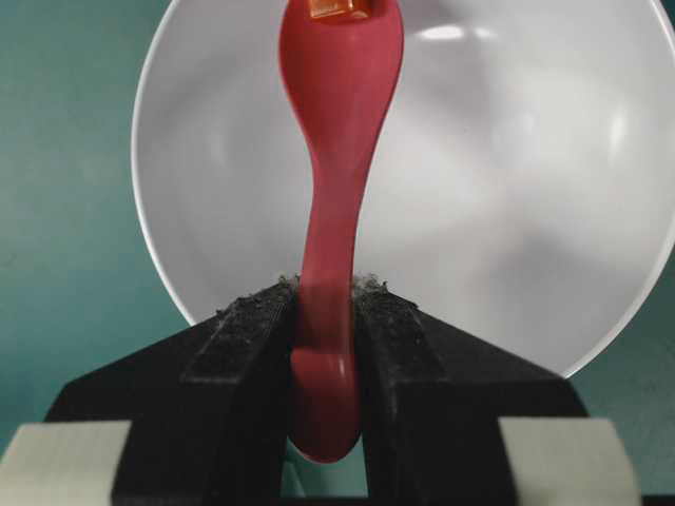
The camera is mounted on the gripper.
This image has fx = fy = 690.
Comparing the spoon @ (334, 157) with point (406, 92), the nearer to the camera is the spoon @ (334, 157).
